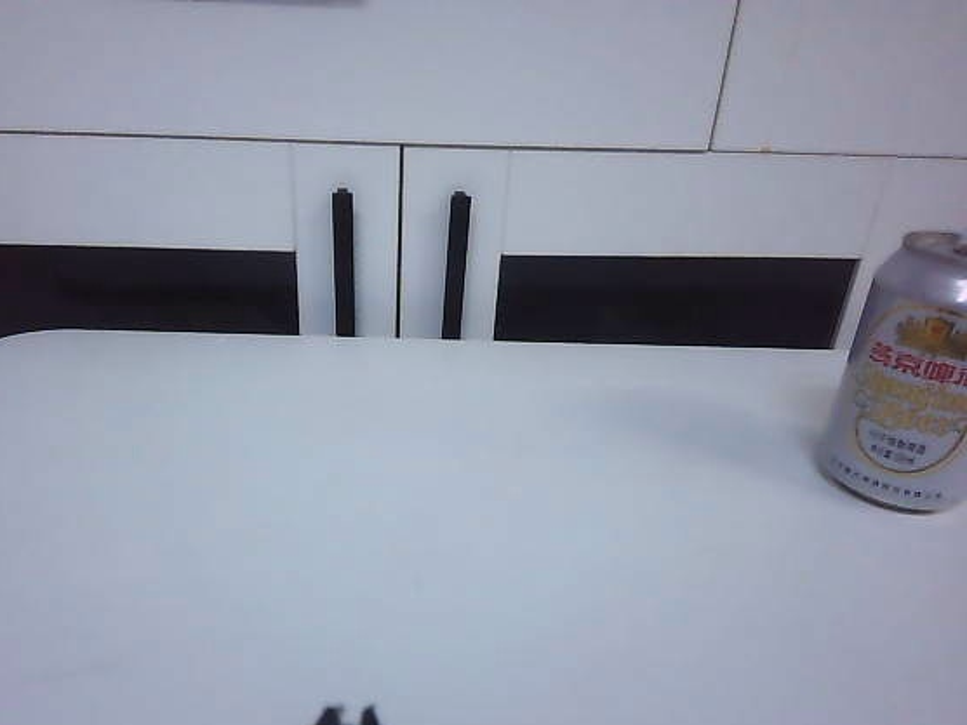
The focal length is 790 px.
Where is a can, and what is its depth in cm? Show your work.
Position in the image: (891, 444)
Edges: (892, 256), (892, 506)
Span in pixels = 506 − 256 = 250 px
True span ≈ 11.3 cm
Depth = focal length × true span / span in pixels = 790 × 11.3 / 250 = 35.7 cm
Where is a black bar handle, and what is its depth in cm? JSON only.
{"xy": [458, 204], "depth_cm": 51.9}
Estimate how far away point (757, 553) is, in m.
0.334
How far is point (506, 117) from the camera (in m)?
0.505
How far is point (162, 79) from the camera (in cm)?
48.3
